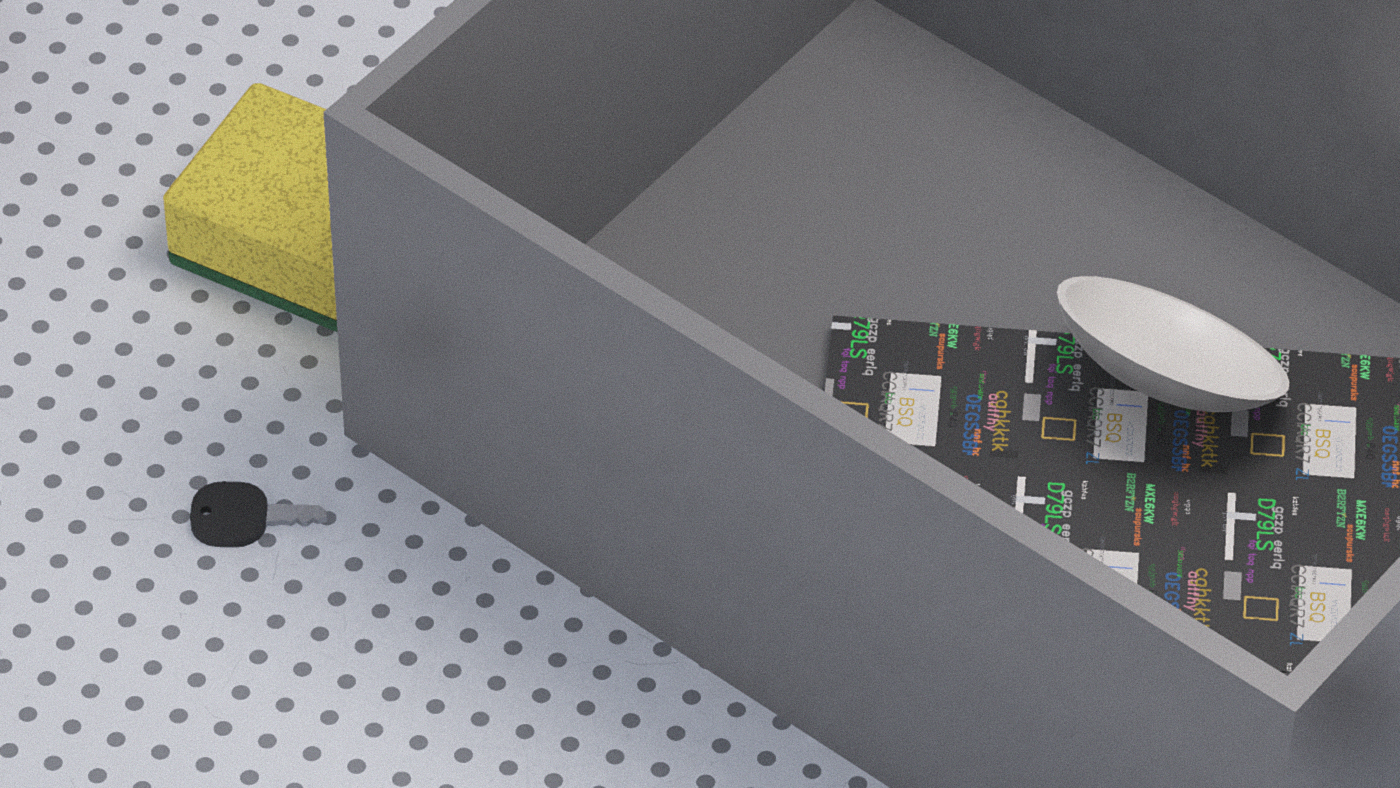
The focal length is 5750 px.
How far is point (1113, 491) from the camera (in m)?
2.04
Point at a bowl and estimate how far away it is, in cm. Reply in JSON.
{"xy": [1169, 346], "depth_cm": 207.7}
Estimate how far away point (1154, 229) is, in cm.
212.9
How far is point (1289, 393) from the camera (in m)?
2.07
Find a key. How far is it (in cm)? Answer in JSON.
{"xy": [243, 514], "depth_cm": 203.8}
